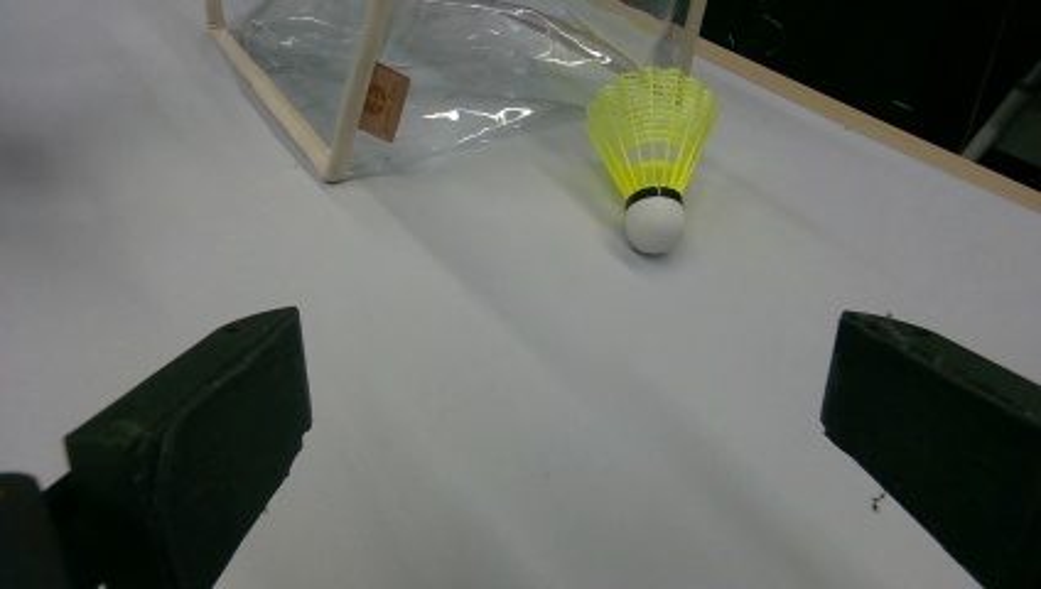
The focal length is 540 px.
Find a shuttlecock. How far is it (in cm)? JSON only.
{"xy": [654, 141], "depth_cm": 24.2}
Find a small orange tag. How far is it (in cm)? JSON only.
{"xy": [384, 101], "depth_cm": 24.2}
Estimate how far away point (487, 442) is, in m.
0.170
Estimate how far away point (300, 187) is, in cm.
25.2
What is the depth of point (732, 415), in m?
0.187
